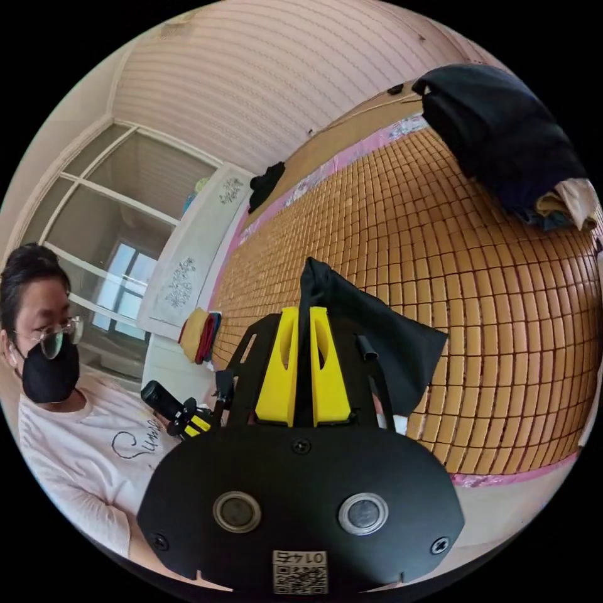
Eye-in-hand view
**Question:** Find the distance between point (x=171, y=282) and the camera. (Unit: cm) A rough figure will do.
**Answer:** The camera is 106 cm from point (x=171, y=282).

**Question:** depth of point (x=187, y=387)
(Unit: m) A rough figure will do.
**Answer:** 1.11 m.

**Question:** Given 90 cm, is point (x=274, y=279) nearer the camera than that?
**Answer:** Yes.

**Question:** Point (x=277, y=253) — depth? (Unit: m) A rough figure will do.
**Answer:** 0.64 m, roughly.

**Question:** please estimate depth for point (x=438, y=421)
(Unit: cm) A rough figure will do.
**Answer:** It's 15 cm away.

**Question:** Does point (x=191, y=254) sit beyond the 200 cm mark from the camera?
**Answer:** No.

